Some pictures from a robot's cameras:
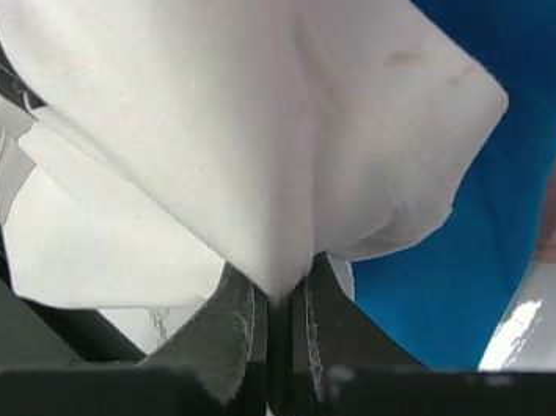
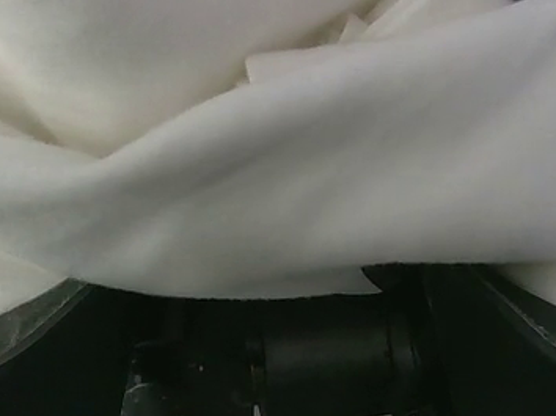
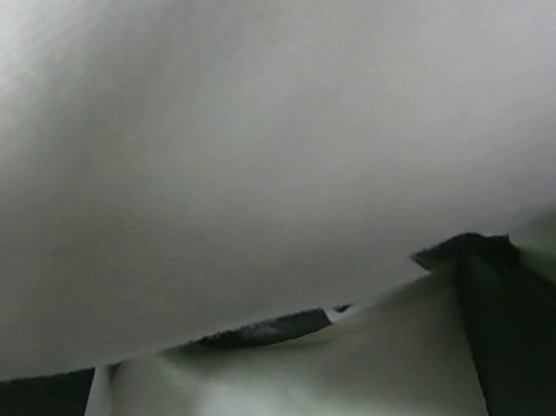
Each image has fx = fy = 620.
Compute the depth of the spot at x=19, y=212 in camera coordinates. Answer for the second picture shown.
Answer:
0.102 meters
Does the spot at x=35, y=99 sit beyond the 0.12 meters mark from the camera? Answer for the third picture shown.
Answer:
no
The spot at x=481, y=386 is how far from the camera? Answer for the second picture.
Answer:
0.110 meters
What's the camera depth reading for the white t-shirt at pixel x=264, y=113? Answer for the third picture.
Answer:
0.077 meters
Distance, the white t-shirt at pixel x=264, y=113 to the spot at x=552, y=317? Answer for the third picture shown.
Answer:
0.058 meters
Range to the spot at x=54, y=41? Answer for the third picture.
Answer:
0.069 meters
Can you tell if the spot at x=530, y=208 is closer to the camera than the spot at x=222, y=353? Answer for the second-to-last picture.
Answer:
yes
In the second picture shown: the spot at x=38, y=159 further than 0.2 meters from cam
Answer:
no
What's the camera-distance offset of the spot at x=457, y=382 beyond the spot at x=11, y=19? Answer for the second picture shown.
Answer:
0.022 meters
